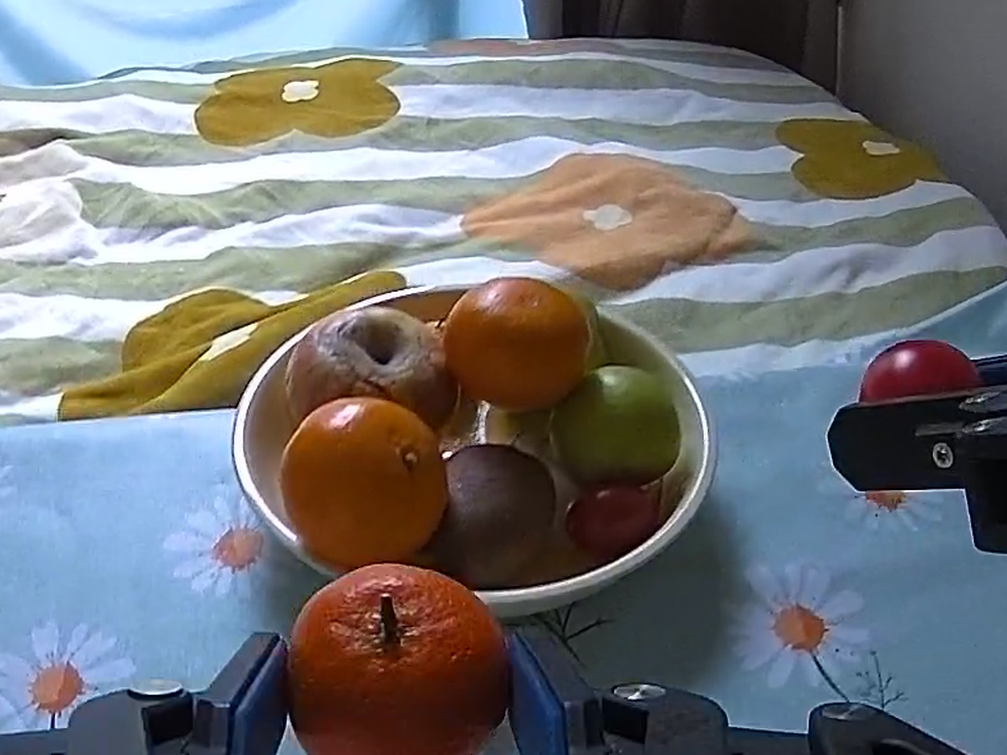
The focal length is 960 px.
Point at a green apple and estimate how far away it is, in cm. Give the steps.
Location: (617, 425)
Edge pixels: (551, 428), (676, 422)
Size in pixels = sqrt((676 - 551)^2 + (428 - 422)^2) = 125 px
Actual size: about 5.1 cm
Distance = focal length * actual size / size in pixels = 960 * 5.1 / 125 = 39.2 cm
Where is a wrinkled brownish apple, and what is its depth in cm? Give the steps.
Location: (361, 351)
Edge pixels: (290, 359), (447, 368)
Size in pixels = sqrt((447 - 290)^2 + (368 - 359)^2) = 157 px
Actual size: about 6.3 cm
Distance = focal length * actual size / size in pixels = 960 * 6.3 / 157 = 38.5 cm
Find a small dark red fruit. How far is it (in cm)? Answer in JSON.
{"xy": [909, 367], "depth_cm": 18.2}
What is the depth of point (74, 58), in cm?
153.5
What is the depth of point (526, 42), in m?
1.33
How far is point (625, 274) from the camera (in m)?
0.85
